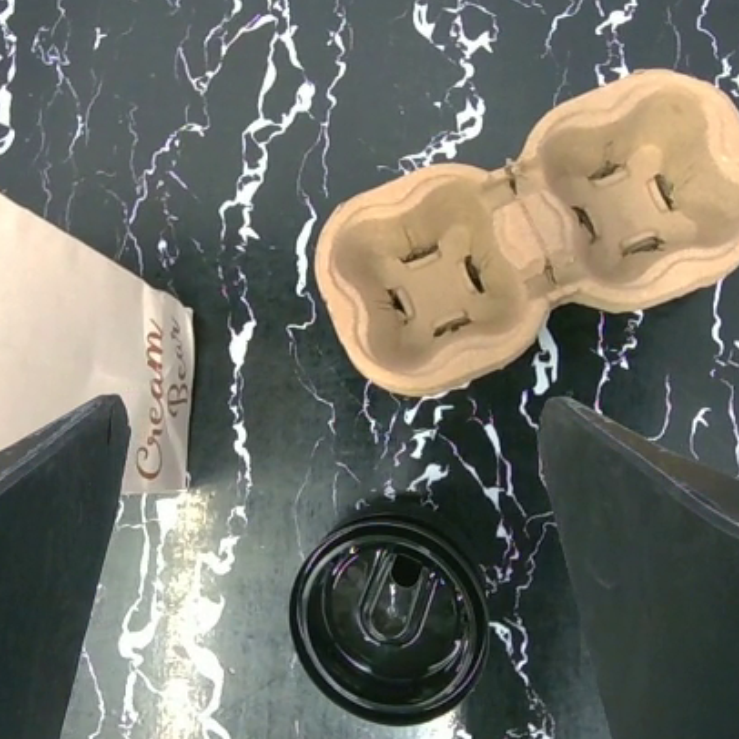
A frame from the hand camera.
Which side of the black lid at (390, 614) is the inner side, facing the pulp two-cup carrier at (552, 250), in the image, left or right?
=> right
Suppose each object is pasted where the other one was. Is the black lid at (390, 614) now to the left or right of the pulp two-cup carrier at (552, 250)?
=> right
